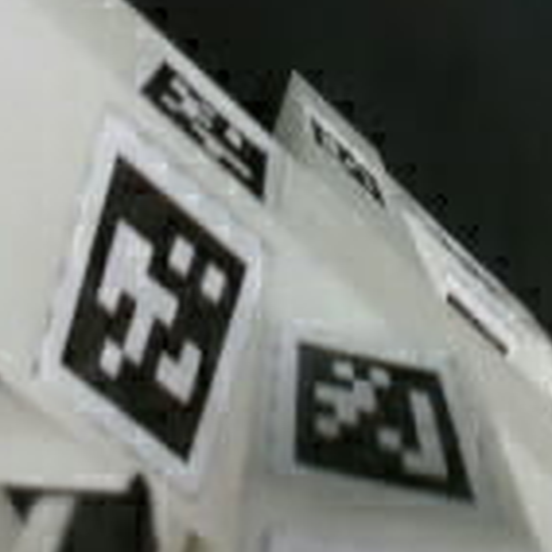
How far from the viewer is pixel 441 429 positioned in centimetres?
8.0

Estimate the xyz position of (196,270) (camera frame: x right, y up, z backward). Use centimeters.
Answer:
(-1.2, 0.1, -9.6)

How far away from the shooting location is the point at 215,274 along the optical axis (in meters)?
0.096

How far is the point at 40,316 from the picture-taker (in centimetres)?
9.8

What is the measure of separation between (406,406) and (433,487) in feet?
0.040

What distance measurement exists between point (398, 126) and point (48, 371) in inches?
4.54

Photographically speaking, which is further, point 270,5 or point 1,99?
point 270,5

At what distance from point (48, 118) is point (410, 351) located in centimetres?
5.7

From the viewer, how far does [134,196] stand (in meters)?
0.094

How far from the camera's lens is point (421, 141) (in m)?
0.184

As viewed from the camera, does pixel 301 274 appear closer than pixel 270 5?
Yes

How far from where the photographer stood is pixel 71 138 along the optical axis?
0.305 feet

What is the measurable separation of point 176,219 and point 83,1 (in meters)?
0.027

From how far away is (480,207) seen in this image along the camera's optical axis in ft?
0.616

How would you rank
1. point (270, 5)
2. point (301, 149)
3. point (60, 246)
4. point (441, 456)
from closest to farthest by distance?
point (441, 456), point (60, 246), point (301, 149), point (270, 5)

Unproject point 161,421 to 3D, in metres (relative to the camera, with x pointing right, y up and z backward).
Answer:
(-0.018, -0.013, -0.101)

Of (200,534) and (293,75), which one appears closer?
(200,534)

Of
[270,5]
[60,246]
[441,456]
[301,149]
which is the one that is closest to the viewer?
[441,456]

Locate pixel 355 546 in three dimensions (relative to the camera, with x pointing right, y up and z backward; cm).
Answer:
(0.9, -1.6, -6.6)

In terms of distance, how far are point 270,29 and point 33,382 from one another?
0.099 metres

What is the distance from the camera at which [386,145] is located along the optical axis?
184 millimetres

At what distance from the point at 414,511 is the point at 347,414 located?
0.54 inches

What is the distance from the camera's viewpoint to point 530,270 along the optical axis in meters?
0.191
